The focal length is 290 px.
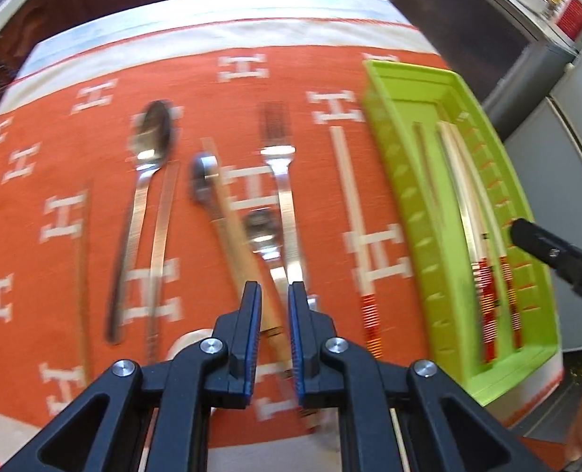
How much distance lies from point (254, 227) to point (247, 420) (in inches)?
5.53

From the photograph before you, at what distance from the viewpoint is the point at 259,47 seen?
287 mm

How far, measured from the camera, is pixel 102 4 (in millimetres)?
520

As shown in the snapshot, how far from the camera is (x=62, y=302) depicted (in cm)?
17.7

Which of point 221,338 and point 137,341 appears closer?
point 221,338

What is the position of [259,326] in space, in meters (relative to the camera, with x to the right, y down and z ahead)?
(-0.011, 0.032, 0.099)

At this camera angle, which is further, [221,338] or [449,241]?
[449,241]

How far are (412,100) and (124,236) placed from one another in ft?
1.040

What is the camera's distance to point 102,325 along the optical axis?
177 mm

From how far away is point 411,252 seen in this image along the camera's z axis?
222 mm

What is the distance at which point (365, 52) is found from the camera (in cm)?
30.5

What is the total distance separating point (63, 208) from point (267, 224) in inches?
7.38

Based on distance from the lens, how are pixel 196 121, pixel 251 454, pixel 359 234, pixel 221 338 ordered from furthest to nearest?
1. pixel 196 121
2. pixel 359 234
3. pixel 251 454
4. pixel 221 338

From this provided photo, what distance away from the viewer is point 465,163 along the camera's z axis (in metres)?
0.254

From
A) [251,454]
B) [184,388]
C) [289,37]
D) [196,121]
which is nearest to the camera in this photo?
[184,388]

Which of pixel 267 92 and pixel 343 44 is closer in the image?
pixel 267 92

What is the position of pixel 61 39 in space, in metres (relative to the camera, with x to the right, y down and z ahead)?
(-0.390, -0.327, 0.289)

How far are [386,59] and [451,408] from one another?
1.229ft

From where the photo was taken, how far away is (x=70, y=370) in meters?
0.160

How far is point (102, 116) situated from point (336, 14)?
0.356 meters

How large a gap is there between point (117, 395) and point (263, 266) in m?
0.153

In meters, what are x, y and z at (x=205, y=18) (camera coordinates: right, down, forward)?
(-0.117, -0.302, 0.308)

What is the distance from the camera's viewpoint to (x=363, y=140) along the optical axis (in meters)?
0.254
